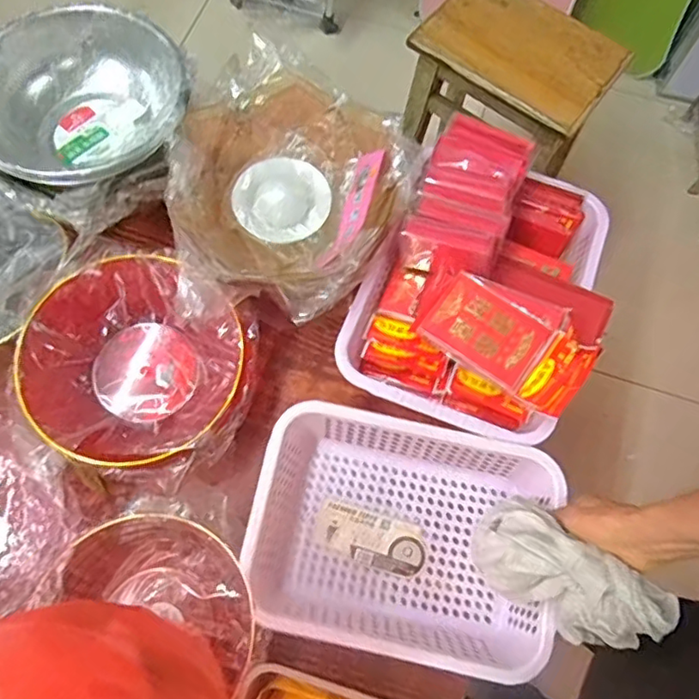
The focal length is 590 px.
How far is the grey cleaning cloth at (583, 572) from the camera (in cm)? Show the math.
Edges: (480, 519), (661, 641)
True size ≈ 20.0 cm
Size in pixels = √((661 - 480)² + (641 - 519)²) = 218 px
Distance from the camera = focal length × true size / size in pixels = 590 × 20.0 / 218 = 54.1 cm
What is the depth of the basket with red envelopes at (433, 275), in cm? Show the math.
Edges: (525, 138), (393, 403)
True size ≈ 33.9 cm
Size in pixels = √((525 - 393)² + (403 - 138)²) = 296 px
Distance from the camera = focal length × true size / size in pixels = 590 × 33.9 / 296 = 67.6 cm
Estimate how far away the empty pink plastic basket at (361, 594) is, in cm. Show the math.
Edges: (239, 556), (554, 627)
True size ≈ 34.1 cm
Size in pixels = √((554 - 239)² + (627 - 556)²) = 323 px
Distance from the camera = focal length × true size / size in pixels = 590 × 34.1 / 323 = 62.3 cm
